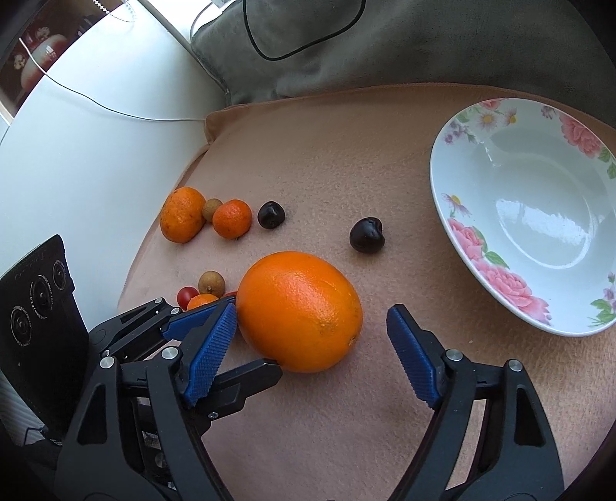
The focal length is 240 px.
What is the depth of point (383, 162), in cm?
18.6
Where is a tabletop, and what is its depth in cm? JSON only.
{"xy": [346, 162], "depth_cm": 20.8}
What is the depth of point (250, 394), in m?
0.091
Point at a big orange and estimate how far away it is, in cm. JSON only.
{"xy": [300, 312], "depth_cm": 10.2}
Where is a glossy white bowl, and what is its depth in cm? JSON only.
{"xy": [462, 231], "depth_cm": 10.5}
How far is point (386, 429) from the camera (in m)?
0.095
